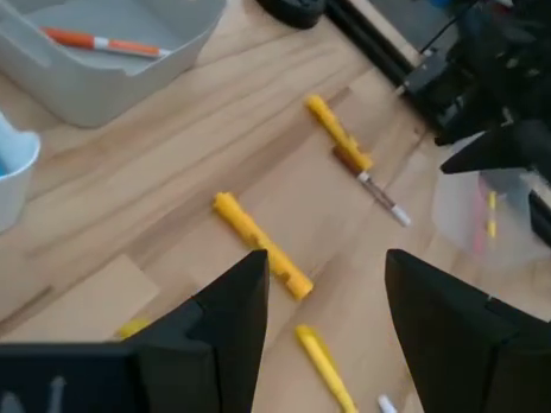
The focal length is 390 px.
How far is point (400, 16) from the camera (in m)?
2.983
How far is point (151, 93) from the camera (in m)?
0.382
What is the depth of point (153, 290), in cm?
29.3
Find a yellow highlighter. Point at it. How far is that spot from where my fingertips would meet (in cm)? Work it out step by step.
Where the fingertips would meet: pixel (330, 270), depth ≈ 11.0 cm
Yellow highlighter: pixel (314, 102), depth ≈ 49.8 cm
Ahead = object depth − fingertip depth = 49.8 − 11.0 = 38.8 cm
Right of the fingertips ≈ 1.4 cm
Down from the fingertips ≈ -14.9 cm
Total distance = √(ahead² + right² + down²) = √(38.8² + 1.4² + (-14.9)²) = 41.6 cm
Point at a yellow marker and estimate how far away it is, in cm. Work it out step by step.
Location: (227, 205)
Opposite edges: (216, 195), (307, 293)
Size in pixels = √((307 − 216)² + (293 − 195)²) = 134 px
Actual size ≈ 12.1 cm
Depth = focal length × actual size ÷ size in pixels = 390 × 12.1 ÷ 134 = 35.2 cm
